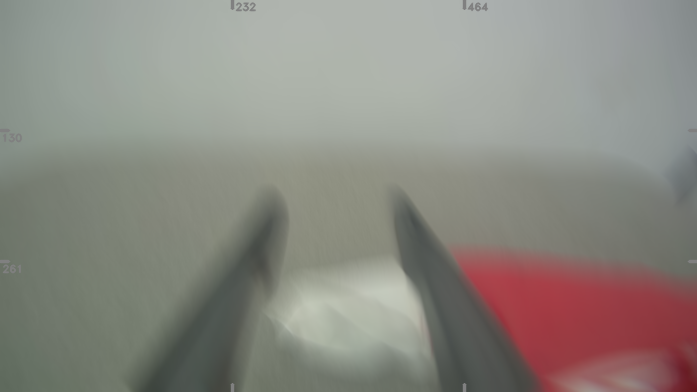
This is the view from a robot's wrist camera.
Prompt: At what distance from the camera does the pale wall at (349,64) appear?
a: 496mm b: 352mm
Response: a

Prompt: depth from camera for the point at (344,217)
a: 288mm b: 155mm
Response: a

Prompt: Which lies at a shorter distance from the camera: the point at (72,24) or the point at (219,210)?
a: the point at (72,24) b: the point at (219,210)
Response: b

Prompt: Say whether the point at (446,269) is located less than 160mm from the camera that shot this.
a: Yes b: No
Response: a

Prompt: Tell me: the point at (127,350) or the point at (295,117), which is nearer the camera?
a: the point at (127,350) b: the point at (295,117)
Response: a

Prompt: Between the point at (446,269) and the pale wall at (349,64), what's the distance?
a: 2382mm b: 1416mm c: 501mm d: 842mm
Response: c

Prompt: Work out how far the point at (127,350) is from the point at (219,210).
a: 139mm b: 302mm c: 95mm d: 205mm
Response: a

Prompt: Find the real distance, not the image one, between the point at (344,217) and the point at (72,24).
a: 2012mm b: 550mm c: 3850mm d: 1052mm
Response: b

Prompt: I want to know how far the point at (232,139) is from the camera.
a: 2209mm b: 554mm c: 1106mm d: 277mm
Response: b

